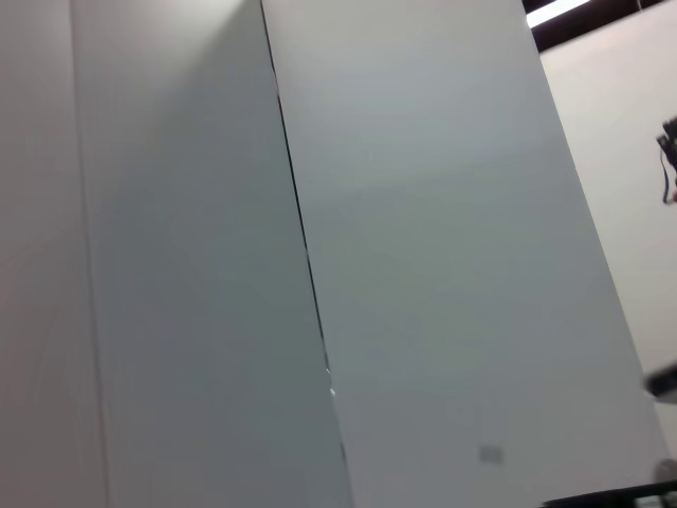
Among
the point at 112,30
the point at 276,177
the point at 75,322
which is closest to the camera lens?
the point at 75,322

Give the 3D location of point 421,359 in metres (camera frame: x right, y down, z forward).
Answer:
(0.127, 0.144, 0.909)

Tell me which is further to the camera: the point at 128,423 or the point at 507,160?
the point at 507,160

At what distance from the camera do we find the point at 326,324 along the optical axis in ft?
3.19

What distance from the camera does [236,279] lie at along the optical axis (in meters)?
0.83

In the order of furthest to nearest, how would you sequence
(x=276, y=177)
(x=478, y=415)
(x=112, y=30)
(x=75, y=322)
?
(x=276, y=177) → (x=478, y=415) → (x=112, y=30) → (x=75, y=322)

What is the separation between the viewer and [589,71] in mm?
2152

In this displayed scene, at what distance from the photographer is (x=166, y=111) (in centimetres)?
80.7

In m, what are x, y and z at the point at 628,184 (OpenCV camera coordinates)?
(0.897, -0.219, 1.962)

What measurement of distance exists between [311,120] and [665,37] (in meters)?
1.74

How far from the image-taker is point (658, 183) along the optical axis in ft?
6.21

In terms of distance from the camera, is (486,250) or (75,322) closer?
(75,322)

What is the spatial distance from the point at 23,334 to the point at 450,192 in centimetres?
60.1

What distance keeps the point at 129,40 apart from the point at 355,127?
37.0 centimetres

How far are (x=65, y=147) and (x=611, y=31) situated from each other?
85.61 inches

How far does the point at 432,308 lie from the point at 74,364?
500mm

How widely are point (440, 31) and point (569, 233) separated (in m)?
0.37

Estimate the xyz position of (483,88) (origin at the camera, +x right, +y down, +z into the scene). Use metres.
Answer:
(0.222, -0.246, 0.945)

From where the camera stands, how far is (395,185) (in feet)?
3.19

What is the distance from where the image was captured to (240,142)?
0.94 m

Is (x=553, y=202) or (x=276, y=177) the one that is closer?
(x=553, y=202)

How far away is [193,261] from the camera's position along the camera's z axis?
0.77m

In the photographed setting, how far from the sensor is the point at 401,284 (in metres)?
0.94
